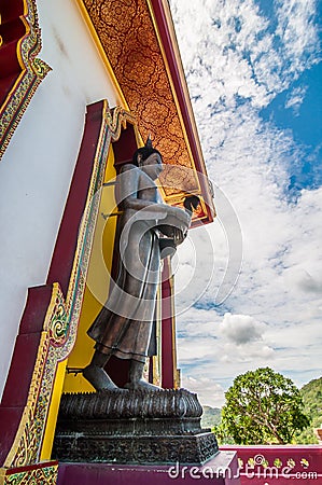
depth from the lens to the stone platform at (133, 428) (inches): 98.3
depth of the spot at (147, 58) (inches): 180.1
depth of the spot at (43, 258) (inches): 107.2
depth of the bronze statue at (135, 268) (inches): 126.3
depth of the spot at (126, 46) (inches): 173.9
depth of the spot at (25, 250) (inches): 101.0
